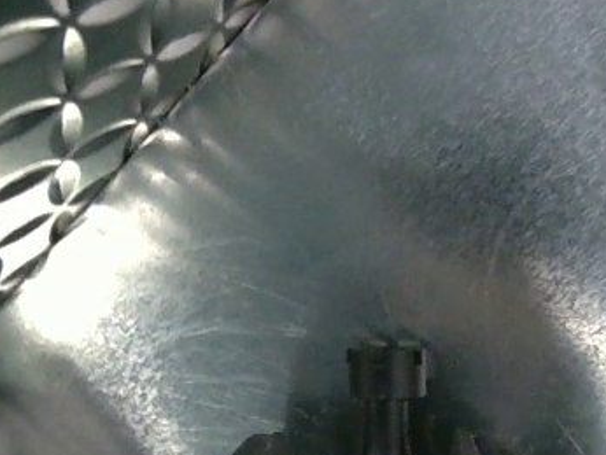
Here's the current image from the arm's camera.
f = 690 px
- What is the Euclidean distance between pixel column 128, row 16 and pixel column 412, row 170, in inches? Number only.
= 1.7
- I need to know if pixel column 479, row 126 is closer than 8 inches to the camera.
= yes
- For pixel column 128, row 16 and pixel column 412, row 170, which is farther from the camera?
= pixel column 412, row 170
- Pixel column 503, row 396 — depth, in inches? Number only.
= 3.8
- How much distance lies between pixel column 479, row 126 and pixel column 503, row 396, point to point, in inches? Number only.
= 1.5
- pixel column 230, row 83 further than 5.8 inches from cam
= no
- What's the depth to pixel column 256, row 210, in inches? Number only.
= 4.1
